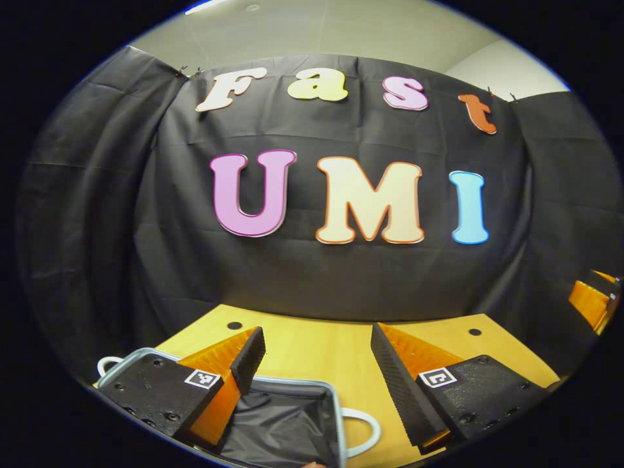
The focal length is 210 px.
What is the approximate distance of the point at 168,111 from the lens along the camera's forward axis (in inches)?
24.31

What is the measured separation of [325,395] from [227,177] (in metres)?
0.721

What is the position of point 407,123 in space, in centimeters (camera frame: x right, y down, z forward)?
(32.2, -43.7, 56.7)

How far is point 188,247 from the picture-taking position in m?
0.703

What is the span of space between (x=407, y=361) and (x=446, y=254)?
0.635 m

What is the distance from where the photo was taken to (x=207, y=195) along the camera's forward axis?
25.72 inches

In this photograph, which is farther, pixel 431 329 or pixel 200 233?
pixel 200 233

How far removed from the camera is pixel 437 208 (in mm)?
578

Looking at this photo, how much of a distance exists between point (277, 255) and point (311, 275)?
0.429 feet

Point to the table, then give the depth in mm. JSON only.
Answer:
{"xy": [320, 344], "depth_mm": 519}

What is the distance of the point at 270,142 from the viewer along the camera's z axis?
611mm

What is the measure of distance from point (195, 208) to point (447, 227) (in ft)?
2.860

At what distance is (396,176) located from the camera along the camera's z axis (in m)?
0.581

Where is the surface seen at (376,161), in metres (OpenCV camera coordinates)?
(0.197, -0.258, 0.592)

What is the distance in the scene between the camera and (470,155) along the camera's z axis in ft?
1.786

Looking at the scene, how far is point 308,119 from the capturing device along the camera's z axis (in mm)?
596
